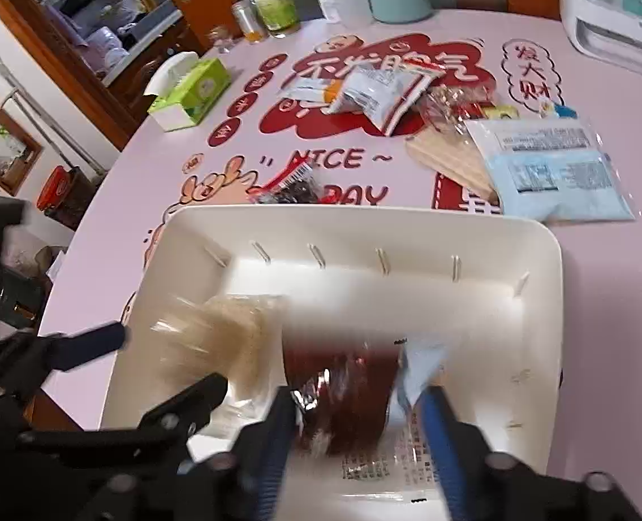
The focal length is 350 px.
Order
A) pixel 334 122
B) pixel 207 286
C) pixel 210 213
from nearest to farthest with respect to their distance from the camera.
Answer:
pixel 210 213, pixel 207 286, pixel 334 122

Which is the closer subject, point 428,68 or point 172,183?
point 428,68

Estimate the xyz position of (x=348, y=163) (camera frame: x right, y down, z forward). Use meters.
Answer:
(0.029, -0.109, 0.377)

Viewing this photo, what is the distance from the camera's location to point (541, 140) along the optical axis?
26.9 cm

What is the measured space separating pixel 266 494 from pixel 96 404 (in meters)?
0.407

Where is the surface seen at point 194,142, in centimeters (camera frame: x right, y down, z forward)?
(-20.9, -19.6, 51.9)

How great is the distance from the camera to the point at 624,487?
5.51 inches

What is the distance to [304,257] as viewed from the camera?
316 mm

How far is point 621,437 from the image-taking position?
161 millimetres

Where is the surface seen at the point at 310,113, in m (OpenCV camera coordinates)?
(-0.018, -0.205, 0.450)

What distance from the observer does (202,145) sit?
504mm

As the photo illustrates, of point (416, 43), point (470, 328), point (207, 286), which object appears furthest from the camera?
point (416, 43)

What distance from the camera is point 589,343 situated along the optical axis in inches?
8.16

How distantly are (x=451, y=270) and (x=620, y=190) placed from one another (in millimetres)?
210

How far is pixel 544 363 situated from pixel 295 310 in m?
0.210

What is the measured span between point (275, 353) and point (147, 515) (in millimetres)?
232

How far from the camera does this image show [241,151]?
45.6cm

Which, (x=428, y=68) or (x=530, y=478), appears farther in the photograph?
(x=428, y=68)

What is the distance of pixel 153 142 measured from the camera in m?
0.585

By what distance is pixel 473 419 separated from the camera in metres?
0.214

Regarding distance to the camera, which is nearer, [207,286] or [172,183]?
[207,286]

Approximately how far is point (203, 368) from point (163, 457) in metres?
0.154
